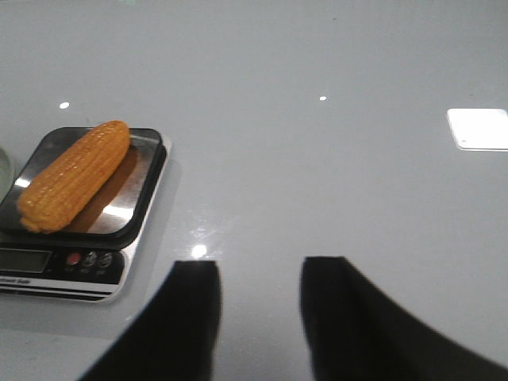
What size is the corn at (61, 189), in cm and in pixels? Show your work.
Physical size: about 13.0 cm
Edges: (27, 228), (123, 121)
Size in pixels = sqrt((123 - 27)^2 + (228 - 121)^2) = 144 px
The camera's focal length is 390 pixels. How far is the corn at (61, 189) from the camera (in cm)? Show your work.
Depth = focal length * physical size / size in pixels = 390 * 13.0 / 144 = 35.2 cm
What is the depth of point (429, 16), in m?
0.62
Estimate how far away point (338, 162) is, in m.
0.43
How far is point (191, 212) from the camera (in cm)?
39.8
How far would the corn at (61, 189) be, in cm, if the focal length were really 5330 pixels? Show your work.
Depth = focal length * physical size / size in pixels = 5330 * 13.0 / 144 = 481.2 cm
